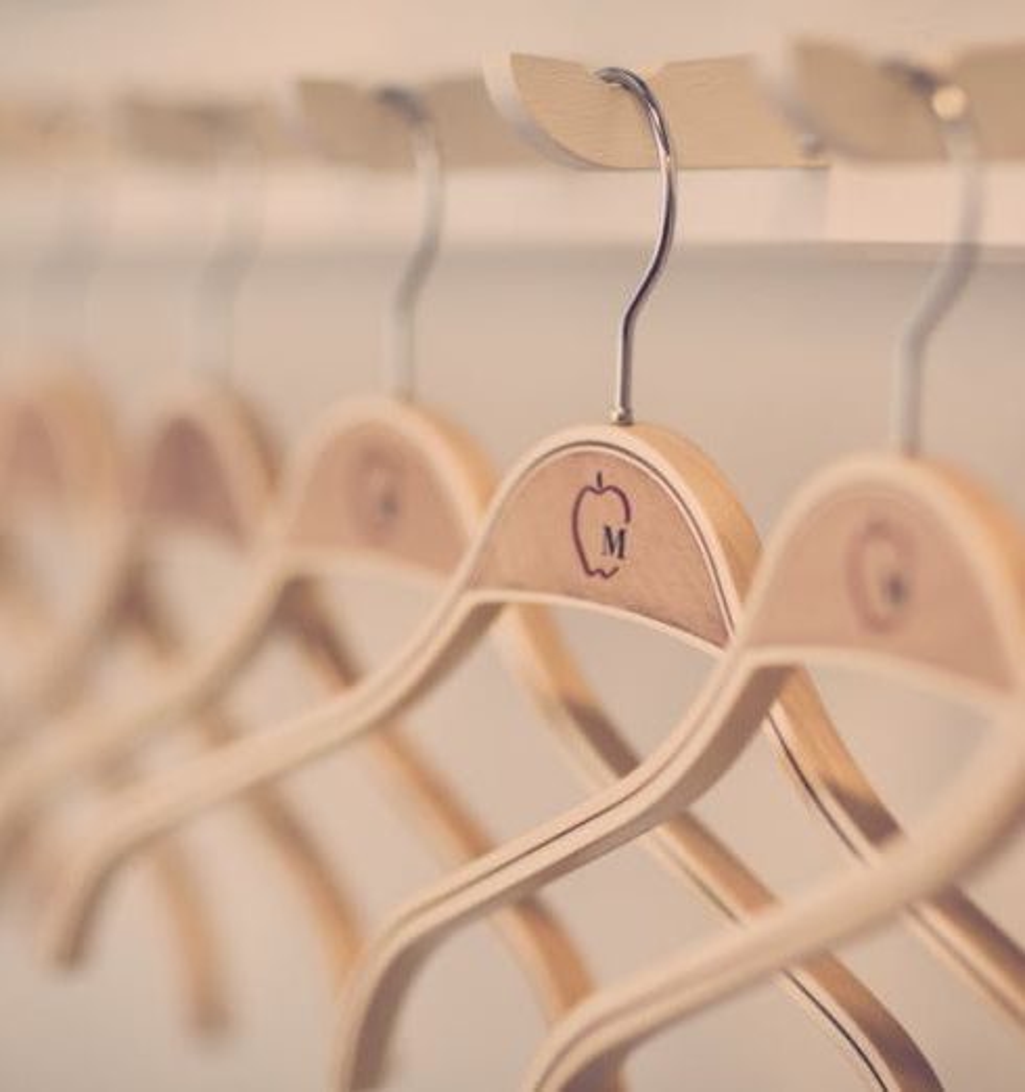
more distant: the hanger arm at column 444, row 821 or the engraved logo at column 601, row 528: the hanger arm
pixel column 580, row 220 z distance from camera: 0.967 m
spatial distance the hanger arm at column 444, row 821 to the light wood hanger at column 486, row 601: 0.129 m
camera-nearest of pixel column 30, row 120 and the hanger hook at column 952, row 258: the hanger hook at column 952, row 258
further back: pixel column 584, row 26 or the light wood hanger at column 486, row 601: pixel column 584, row 26
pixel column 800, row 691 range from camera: 0.789 m
